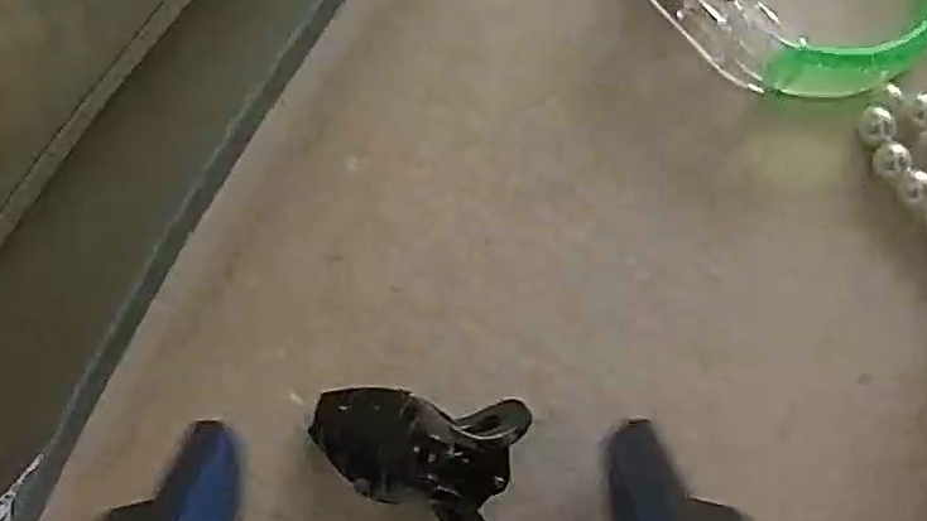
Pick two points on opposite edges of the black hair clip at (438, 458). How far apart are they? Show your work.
Actual size ≈ 3.5 cm
Edges: (313, 412), (508, 484)
Size in the image = √((508 - 313)² + (484 - 412)²) = 208 px
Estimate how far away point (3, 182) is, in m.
0.33
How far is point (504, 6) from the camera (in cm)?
14.6
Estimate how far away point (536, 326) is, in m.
0.14
